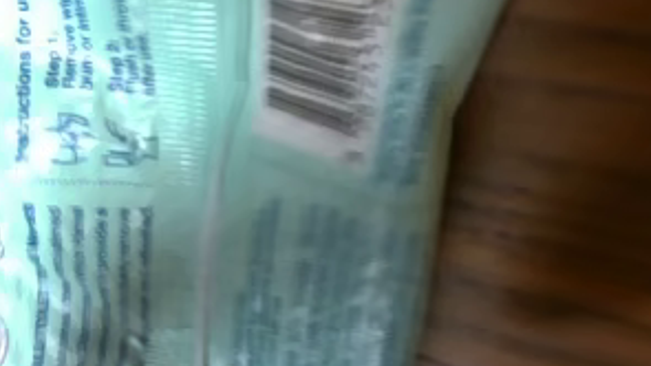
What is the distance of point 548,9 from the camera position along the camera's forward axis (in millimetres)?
93

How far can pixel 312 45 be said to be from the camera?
0.085 meters

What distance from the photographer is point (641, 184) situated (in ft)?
0.327

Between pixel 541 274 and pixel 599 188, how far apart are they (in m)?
0.015

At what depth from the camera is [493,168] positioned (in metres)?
0.103

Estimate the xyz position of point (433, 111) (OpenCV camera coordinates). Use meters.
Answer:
(0.013, -0.009, 0.090)

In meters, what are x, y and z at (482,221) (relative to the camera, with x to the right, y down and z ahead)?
(0.022, 0.006, 0.107)

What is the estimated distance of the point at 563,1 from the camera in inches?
3.64

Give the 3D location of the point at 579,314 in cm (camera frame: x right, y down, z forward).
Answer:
(3.7, 2.0, 10.9)

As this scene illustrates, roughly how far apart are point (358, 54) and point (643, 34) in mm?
35

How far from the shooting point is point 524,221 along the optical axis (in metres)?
0.105

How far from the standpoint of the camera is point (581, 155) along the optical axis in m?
0.100

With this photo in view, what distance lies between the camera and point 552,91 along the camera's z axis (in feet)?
0.318

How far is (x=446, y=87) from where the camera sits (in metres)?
0.090
